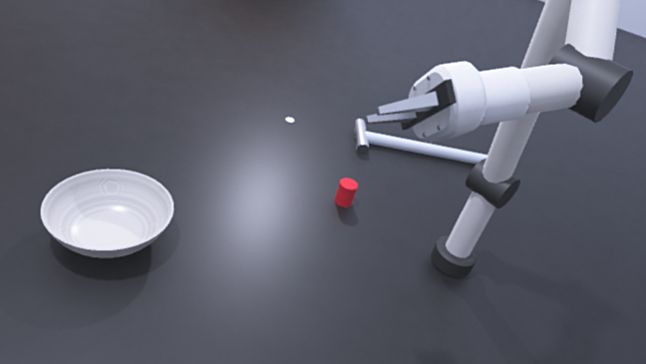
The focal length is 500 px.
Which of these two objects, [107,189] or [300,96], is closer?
[107,189]

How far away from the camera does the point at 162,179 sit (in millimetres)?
878

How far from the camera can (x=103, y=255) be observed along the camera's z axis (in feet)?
2.189

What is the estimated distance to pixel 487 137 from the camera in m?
1.310

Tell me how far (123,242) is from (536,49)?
616 millimetres

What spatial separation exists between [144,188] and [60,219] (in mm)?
127

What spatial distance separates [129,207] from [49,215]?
11.9 centimetres

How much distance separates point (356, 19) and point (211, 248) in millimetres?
1321

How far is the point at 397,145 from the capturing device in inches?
44.70

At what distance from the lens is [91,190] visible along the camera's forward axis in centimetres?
77.1

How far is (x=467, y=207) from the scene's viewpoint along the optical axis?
2.631ft

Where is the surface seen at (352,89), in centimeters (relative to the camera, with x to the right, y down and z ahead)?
(7.9, -25.0, 135.5)

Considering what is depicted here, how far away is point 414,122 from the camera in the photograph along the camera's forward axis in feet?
1.542

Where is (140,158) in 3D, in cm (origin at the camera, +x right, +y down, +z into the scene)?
(-33.3, -4.4, 90.9)

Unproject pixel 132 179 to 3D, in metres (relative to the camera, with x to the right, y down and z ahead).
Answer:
(-0.302, -0.005, 0.791)

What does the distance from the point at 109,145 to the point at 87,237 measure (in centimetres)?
24.7

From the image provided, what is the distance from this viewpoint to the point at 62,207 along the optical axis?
2.395 ft

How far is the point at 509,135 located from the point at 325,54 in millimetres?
916

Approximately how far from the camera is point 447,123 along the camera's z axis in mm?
417
